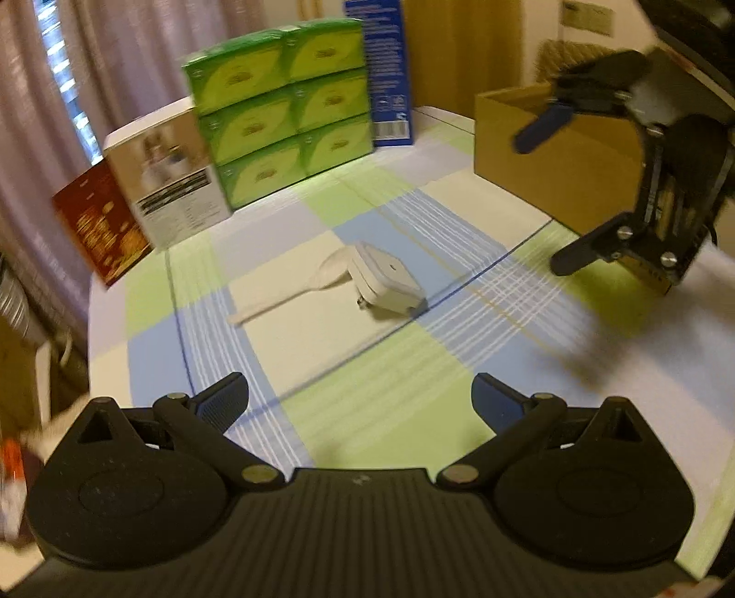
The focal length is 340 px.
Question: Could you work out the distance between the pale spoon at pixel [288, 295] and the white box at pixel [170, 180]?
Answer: It's about 10 inches.

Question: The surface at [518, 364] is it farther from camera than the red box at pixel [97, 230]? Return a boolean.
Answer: false

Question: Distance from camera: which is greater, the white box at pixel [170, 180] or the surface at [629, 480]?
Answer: The white box at pixel [170, 180].

